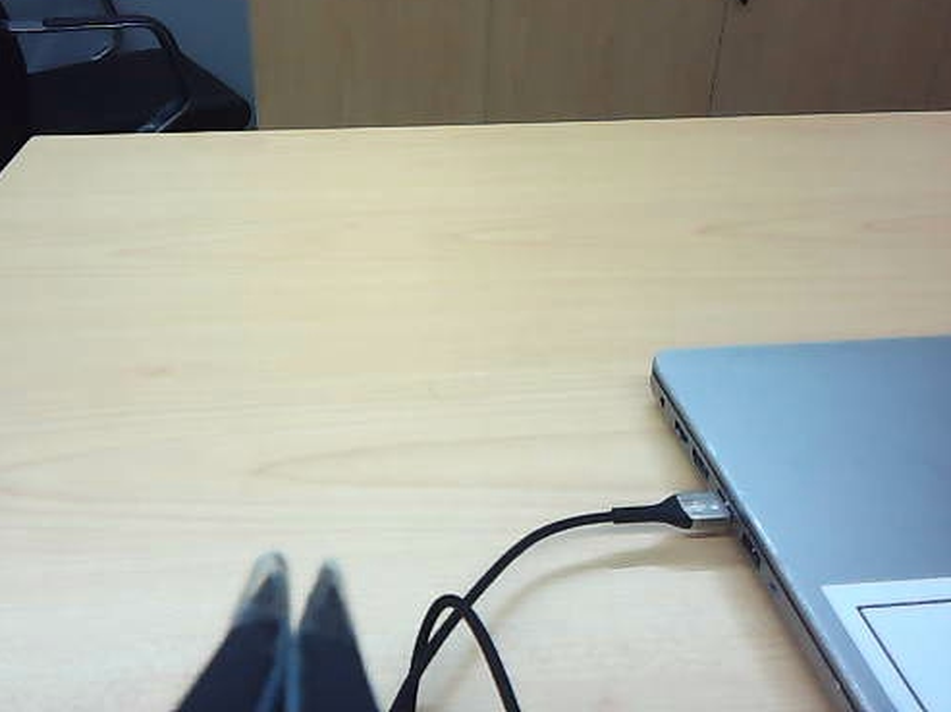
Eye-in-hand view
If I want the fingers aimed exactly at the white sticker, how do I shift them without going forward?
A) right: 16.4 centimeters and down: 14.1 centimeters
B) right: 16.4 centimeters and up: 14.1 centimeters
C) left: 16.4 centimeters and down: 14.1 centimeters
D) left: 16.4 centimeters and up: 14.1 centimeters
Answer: A)
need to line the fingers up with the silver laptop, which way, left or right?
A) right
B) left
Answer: A)
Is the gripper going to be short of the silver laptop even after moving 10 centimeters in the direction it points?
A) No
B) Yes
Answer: B)
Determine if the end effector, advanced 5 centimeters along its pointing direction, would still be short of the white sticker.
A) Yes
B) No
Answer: A)
